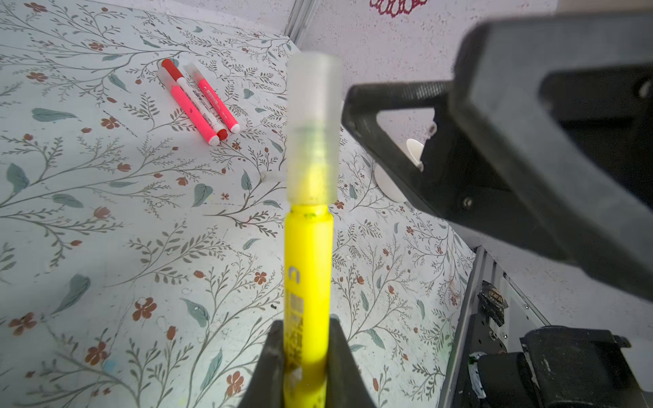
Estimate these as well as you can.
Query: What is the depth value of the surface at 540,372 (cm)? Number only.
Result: 24.7
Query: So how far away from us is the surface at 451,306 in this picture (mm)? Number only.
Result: 383
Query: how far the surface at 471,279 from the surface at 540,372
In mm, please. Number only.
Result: 222
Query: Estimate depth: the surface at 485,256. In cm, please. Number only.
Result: 53.1
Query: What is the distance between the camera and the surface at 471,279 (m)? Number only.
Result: 0.455
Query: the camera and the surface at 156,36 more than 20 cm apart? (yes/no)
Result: yes
